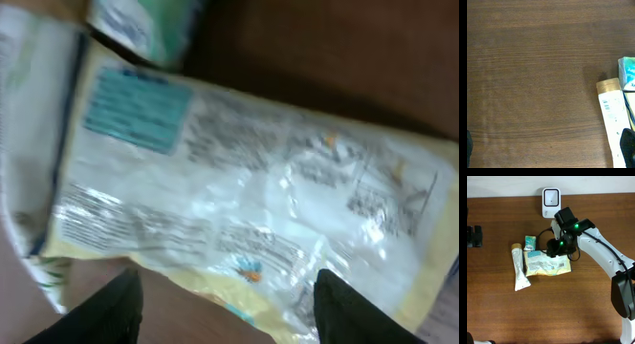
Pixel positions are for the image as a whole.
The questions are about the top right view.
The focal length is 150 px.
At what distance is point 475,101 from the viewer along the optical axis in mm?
352

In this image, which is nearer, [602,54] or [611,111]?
[611,111]

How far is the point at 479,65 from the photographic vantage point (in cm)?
36.7

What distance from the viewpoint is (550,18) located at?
1.264ft

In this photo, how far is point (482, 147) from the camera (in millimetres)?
336

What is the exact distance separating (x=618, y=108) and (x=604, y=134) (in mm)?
74

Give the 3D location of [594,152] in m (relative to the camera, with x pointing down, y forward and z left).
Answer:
(0.150, 0.333, -0.096)

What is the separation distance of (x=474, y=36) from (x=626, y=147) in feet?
1.335

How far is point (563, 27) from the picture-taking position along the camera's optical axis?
0.381 m

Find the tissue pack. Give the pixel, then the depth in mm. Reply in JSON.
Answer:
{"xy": [633, 74], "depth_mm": 325}

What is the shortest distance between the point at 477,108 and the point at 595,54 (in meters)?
0.308

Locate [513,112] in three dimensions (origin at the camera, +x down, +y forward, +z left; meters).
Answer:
(0.065, 0.348, 0.088)

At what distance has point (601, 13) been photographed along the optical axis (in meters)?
0.387

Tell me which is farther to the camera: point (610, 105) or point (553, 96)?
point (553, 96)

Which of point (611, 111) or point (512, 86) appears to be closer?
point (611, 111)

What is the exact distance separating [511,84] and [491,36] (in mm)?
135

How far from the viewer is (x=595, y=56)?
368 mm

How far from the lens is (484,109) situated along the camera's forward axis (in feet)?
1.147
